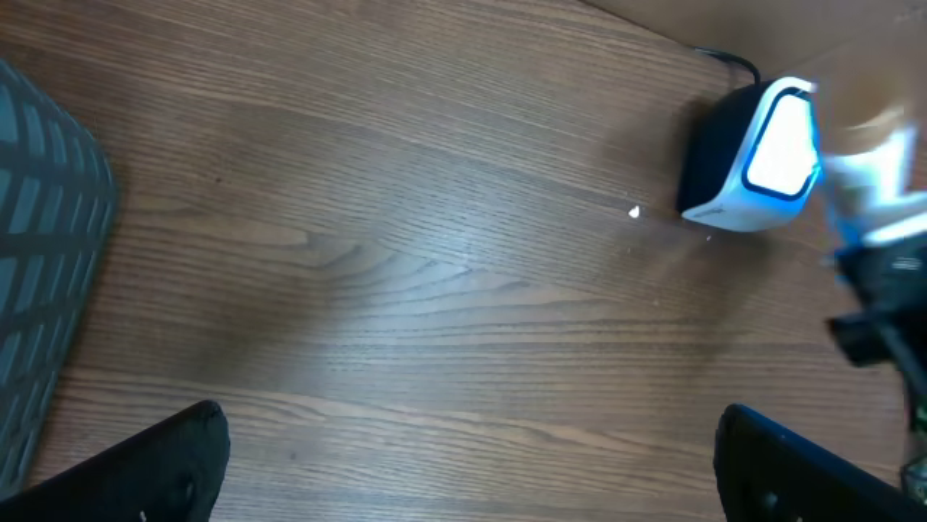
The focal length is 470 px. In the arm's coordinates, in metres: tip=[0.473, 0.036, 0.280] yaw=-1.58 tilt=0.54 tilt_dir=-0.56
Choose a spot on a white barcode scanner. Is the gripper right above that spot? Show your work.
White barcode scanner: at (751, 168)
Spot straight below the gripper: (354, 305)
Error right in the image ≈ 0.314 m
Error up in the image ≈ 0.116 m
Image right, in the arm's axes = (cos(yaw), sin(yaw)) = (cos(-1.58), sin(-1.58)) = (-0.009, -1.000)
Image up, in the arm's axes = (-sin(yaw), cos(yaw)) = (1.000, -0.009)
Move = error right × image right + error up × image up = 0.314 × (-0.009, -1.000) + 0.116 × (1.000, -0.009) = (0.113, -0.315) m
Target = tip + move = (0.473, 0.036) + (0.113, -0.315) = (0.586, -0.279) m
Length of the move = √(0.113² + (-0.315)²) = 0.335 m
Lined up (within 0.02 m)? 0.335 ≥ 0.02, so no
